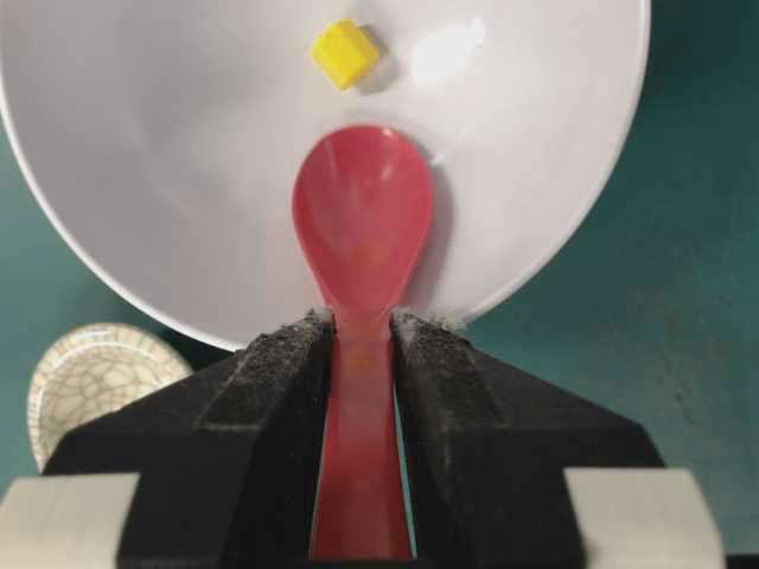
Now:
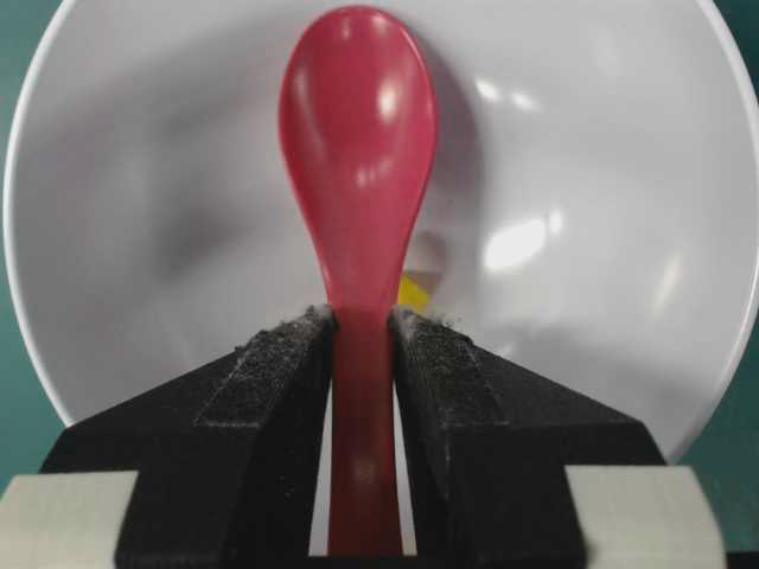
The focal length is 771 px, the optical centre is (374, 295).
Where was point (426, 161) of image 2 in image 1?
moved
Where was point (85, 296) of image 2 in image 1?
[65, 110]
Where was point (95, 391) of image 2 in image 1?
[78, 194]
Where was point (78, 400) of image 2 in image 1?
[64, 200]
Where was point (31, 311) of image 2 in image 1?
[16, 120]
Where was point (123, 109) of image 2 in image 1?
out of view
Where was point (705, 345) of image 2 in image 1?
[610, 136]
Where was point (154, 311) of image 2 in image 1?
[130, 128]
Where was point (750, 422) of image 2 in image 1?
[679, 228]
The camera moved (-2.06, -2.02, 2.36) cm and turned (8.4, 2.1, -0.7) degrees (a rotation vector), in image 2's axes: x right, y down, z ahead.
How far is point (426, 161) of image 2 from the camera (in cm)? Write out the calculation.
Match in image 1: it moved, so can't triangulate
Depth by eye ≈ 18.0 cm
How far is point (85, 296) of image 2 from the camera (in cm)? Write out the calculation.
Match in image 1: (65, 110)
Lens distortion: small
With the camera's turn undone = (65, 110) rotated by (-8.4, -2.1, 0.7) degrees = (41, 221)
Shift in y = 221 - 296 = -75 px
Pixels from centre = 221 - 295 = -74 px
Depth = (focal length × move down - pixels from centre × move ahead) / shift = (771 × (-2.02) - (-74) × 2.36) / (-75) = (-1557.42 - (-174.64)) / (-75) = -1382.78 / (-75) = 18.4 cm
